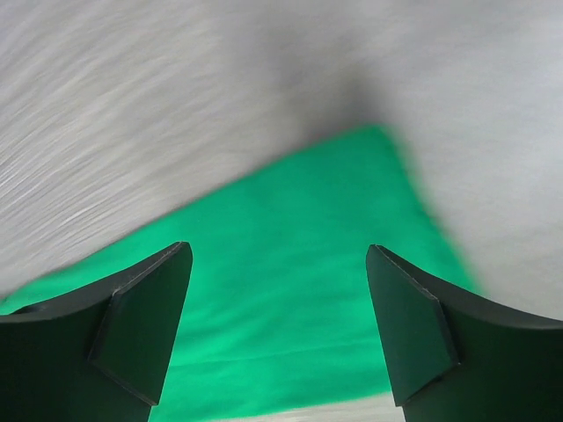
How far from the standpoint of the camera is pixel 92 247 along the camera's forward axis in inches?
11.20

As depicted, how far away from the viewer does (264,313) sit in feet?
0.84

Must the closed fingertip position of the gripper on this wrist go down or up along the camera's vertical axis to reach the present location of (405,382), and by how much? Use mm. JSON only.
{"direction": "down", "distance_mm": 34}

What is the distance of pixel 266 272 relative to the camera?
0.24m

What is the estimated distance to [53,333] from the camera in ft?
0.20

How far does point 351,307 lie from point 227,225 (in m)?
0.10

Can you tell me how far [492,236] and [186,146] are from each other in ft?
0.62

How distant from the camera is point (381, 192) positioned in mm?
197

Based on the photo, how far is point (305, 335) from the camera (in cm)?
25.3

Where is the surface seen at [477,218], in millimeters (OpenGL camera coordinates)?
(106, -4, -187)

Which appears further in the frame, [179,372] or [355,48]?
[179,372]

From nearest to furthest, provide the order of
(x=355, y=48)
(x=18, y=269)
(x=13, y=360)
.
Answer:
(x=13, y=360)
(x=355, y=48)
(x=18, y=269)

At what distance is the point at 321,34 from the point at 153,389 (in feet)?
0.57

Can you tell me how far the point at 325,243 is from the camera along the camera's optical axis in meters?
0.22

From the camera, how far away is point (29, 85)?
241 mm

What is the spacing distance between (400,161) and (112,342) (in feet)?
0.53

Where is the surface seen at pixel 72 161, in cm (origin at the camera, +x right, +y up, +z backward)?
(-15.7, 3.7, -25.6)

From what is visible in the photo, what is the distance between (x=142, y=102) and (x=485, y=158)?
203 mm

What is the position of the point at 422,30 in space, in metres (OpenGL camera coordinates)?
(0.067, 0.086, -0.162)

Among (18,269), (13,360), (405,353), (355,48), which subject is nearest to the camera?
(13,360)

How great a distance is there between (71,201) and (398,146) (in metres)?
0.25

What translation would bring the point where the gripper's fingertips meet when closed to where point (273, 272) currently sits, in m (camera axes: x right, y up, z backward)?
(-0.004, -0.025, -0.091)

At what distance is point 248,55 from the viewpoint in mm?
190

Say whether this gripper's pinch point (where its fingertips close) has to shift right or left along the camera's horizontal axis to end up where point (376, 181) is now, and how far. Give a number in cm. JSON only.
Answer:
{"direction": "right", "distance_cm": 5.6}

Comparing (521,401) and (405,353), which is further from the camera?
(405,353)

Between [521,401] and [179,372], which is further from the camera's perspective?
[179,372]

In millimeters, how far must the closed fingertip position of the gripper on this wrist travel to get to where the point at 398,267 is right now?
55
